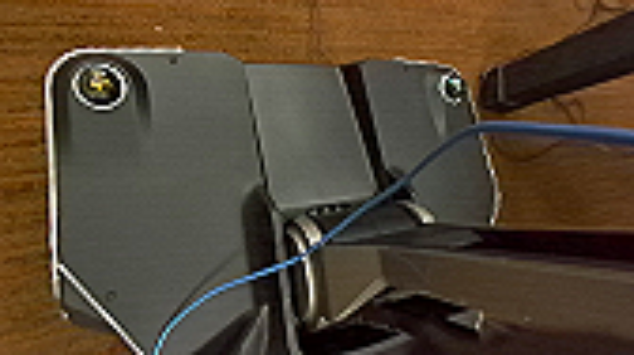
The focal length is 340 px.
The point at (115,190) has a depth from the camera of 0.376 m.
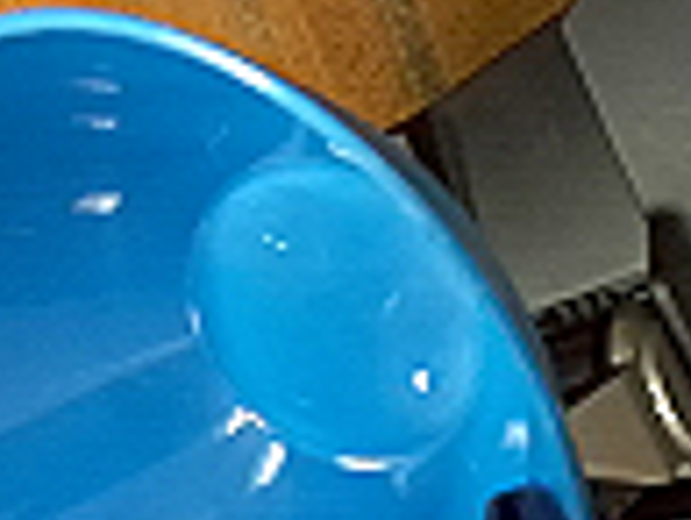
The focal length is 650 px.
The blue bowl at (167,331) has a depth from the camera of 0.198 m.
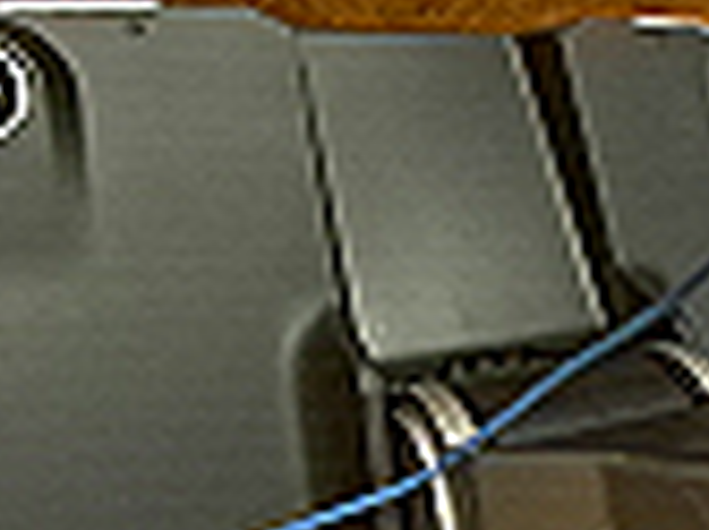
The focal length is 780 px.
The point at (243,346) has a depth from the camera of 0.423 m.
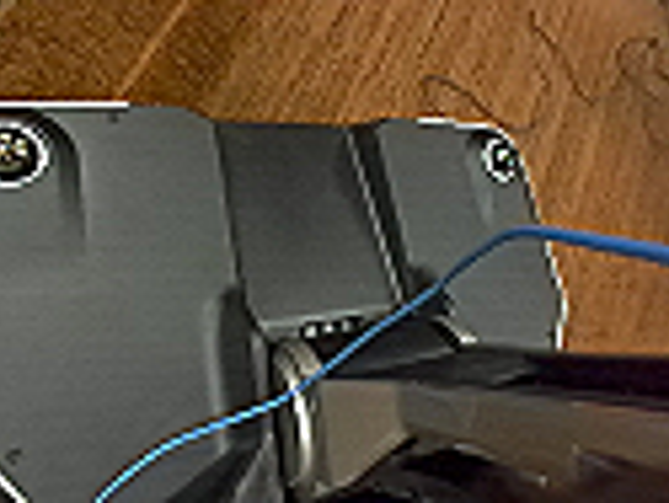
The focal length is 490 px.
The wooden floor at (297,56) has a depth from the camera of 0.825 m.
